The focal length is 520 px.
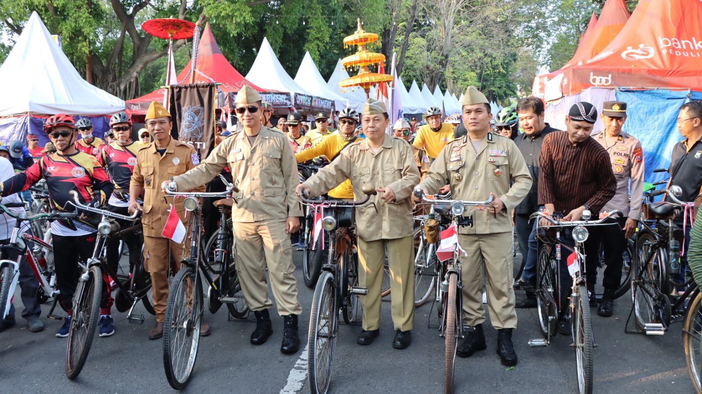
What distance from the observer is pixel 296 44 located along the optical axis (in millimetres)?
26969

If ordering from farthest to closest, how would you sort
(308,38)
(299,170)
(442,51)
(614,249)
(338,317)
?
1. (442,51)
2. (308,38)
3. (299,170)
4. (614,249)
5. (338,317)

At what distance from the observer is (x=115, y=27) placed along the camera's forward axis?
3033 cm

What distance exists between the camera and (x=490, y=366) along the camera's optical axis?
13.0ft

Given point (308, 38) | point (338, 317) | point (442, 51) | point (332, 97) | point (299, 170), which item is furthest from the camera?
point (442, 51)

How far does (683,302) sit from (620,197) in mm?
1214

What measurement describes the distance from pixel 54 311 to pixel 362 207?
3.56 meters

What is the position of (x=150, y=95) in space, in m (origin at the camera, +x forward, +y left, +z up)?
(15.88, 6.08, 3.08)

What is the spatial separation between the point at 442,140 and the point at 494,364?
14.6 ft

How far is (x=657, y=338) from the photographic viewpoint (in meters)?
4.52

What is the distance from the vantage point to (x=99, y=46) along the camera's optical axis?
2492 cm

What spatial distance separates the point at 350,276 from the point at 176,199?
167cm

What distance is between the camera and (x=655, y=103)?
9297 millimetres

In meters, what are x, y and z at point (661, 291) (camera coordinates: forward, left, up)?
(4.32, -2.56, -0.78)

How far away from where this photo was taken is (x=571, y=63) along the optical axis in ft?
36.4

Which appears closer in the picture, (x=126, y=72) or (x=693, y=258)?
(x=693, y=258)

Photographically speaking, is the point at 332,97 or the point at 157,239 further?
the point at 332,97

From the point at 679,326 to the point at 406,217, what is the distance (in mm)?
2761

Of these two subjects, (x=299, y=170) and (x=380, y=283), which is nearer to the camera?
(x=380, y=283)

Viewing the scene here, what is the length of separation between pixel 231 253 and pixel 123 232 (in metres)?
0.96

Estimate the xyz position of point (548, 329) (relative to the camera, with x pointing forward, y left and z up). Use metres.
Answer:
(4.15, -1.56, -1.05)

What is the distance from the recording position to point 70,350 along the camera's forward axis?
3.85 m

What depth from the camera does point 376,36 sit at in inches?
475
